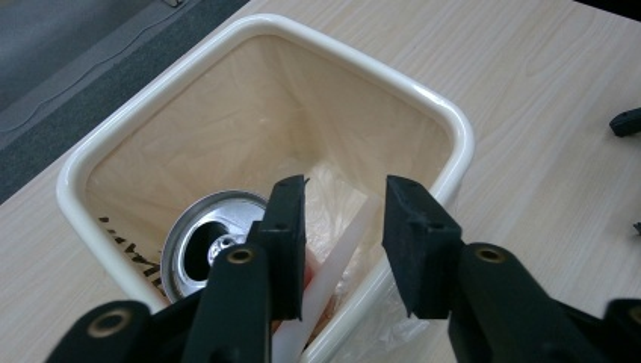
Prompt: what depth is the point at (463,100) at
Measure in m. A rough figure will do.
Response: 0.33 m.

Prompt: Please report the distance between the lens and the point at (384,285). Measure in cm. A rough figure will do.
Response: 13 cm.

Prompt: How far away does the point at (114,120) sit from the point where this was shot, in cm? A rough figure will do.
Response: 17 cm.

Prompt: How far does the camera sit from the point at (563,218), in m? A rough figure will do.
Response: 0.27 m.

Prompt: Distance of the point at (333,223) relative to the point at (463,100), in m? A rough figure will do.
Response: 0.19 m.

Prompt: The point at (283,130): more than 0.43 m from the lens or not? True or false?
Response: False.

